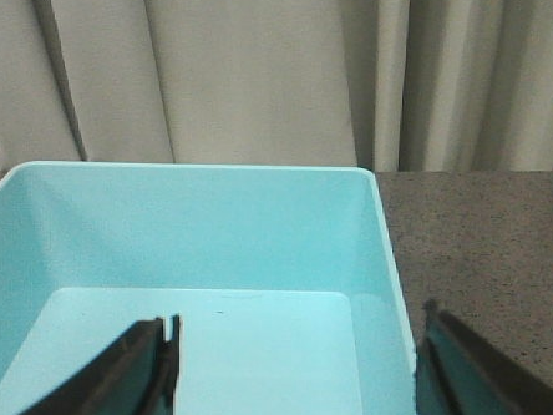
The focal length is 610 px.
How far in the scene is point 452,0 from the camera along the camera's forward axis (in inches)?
21.76

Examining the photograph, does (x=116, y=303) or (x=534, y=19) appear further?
(x=534, y=19)

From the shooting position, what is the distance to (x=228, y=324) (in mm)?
420

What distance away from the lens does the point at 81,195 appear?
1.371 feet

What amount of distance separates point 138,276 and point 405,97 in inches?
12.90

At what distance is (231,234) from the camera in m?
0.43

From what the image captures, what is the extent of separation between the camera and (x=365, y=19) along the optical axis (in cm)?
57.0

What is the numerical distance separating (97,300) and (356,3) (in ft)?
1.13

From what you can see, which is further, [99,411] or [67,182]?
[67,182]

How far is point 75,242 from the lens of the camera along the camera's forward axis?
43.6 centimetres

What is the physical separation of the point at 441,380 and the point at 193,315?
0.34 meters

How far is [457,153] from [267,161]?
0.20 meters

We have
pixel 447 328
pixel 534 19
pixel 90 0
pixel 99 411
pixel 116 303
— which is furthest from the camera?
pixel 534 19

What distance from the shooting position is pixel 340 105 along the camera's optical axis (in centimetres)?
58.9

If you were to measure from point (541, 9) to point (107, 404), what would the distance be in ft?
1.93

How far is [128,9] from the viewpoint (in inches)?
21.13

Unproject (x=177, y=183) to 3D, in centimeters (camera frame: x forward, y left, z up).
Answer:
(41.2, 6.6, 1.6)

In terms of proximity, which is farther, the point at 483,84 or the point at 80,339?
the point at 483,84

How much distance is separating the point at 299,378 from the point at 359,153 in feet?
1.03

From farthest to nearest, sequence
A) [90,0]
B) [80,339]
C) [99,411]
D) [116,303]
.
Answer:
1. [90,0]
2. [116,303]
3. [80,339]
4. [99,411]

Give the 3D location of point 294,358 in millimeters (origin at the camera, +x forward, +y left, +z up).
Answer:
(392, -12, -97)

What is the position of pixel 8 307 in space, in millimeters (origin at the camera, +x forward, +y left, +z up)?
(387, 166, -62)

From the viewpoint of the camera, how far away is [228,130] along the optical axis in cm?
61.0
